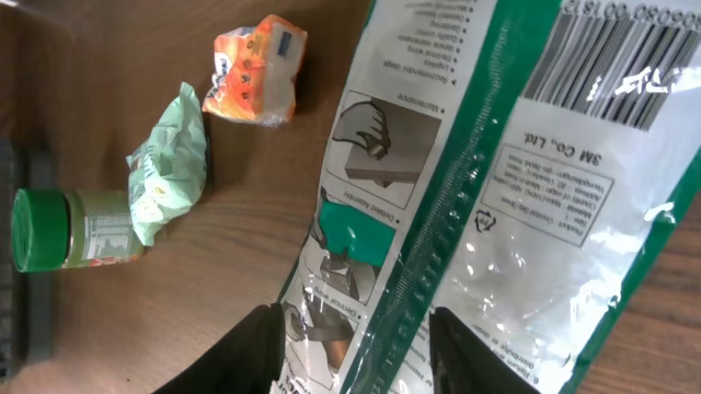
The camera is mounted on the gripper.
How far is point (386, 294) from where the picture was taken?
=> approx. 0.150 m
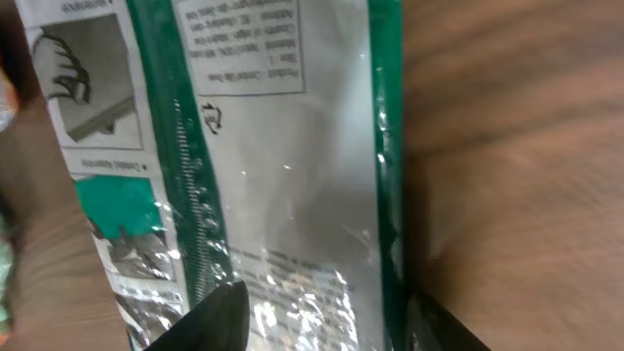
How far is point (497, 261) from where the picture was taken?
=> approx. 0.082 m
